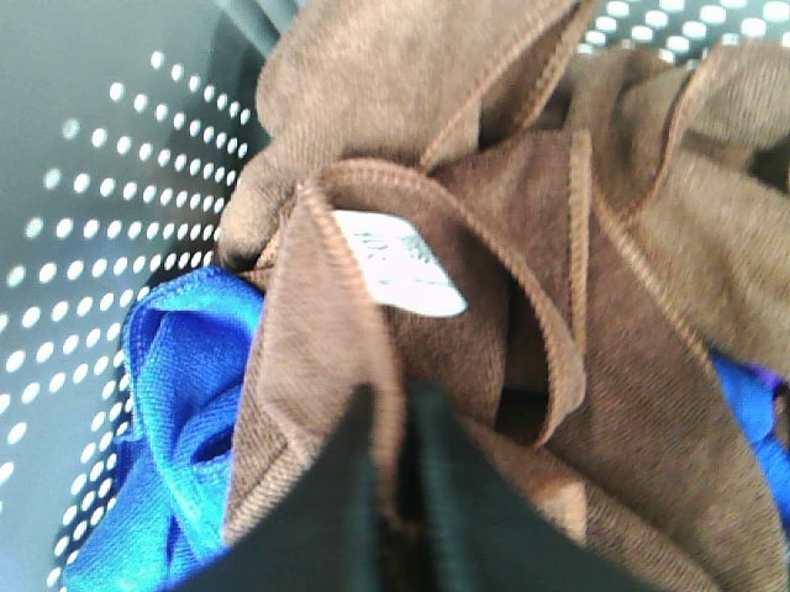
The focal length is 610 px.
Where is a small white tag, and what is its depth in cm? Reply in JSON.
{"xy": [404, 274], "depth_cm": 13.8}
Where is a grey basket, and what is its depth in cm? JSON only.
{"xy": [130, 130], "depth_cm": 13.8}
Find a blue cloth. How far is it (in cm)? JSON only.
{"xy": [188, 336], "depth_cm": 17.9}
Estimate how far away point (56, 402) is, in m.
0.153
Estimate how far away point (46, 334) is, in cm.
13.8
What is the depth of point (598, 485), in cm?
16.7
